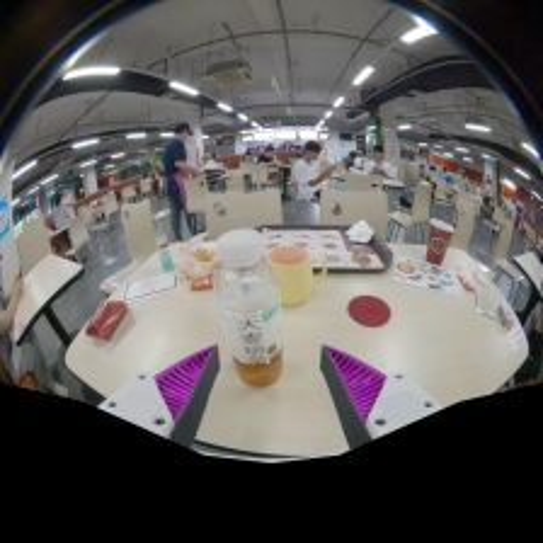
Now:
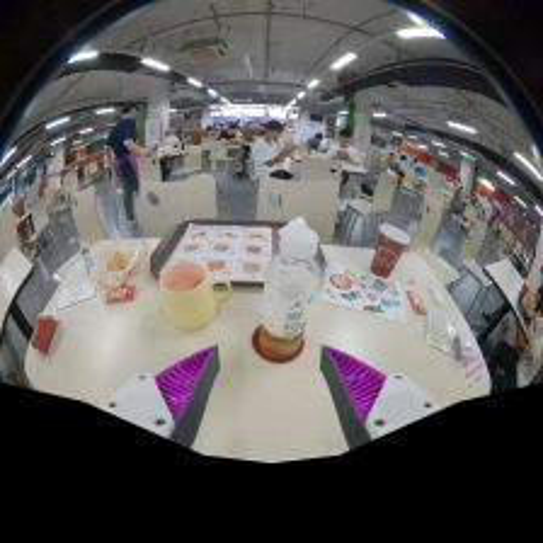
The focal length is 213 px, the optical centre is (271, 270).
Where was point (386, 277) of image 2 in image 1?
[439, 264]
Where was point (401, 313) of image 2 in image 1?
[455, 290]
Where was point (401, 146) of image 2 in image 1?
[429, 157]
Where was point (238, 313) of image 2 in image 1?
[331, 292]
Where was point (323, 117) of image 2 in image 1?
[352, 135]
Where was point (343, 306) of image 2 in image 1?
[412, 285]
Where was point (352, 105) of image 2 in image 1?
[378, 120]
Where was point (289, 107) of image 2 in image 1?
[318, 128]
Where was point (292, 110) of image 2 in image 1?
[321, 130]
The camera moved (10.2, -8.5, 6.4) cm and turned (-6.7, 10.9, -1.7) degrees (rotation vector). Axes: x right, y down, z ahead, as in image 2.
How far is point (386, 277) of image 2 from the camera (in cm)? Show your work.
Same point in image 1: (439, 264)
Lens distortion: too large to triangulate
Estimated depth ≈ 51.9 cm
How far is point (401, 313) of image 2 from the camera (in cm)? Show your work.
Same point in image 1: (455, 290)
Lens distortion: too large to triangulate
Estimated depth ≈ 41.6 cm
